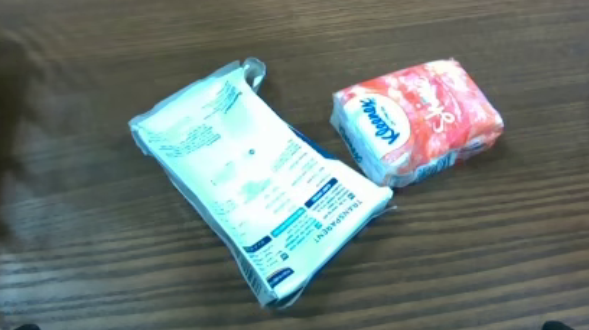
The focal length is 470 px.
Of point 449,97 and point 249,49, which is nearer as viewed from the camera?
point 449,97

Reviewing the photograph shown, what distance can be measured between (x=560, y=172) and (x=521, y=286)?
0.240ft

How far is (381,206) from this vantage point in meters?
0.213

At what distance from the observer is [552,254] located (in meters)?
0.226

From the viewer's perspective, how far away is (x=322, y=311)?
0.692 ft

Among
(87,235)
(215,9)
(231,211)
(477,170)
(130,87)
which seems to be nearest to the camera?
(231,211)

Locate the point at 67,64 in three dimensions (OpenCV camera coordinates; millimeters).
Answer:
(-141, -62, 291)

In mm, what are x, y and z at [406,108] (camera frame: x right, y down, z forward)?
(55, -28, 232)

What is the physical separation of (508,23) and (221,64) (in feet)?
0.626

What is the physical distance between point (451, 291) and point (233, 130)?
0.424ft

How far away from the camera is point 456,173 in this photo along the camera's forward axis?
0.823 ft

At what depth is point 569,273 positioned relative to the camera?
0.726 ft

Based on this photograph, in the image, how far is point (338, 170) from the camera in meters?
0.219

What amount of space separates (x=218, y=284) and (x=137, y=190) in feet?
0.224

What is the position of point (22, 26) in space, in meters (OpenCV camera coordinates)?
(-0.179, -0.091, 0.309)

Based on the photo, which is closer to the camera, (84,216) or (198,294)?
(198,294)

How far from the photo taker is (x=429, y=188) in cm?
24.6

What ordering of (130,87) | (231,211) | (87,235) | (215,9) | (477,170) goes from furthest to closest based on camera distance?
(215,9), (130,87), (477,170), (87,235), (231,211)

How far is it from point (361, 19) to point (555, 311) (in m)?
0.208

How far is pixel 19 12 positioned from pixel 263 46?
0.168 meters

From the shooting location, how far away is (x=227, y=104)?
23.7 cm

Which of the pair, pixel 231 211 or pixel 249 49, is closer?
pixel 231 211

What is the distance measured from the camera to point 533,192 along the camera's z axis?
0.245 meters
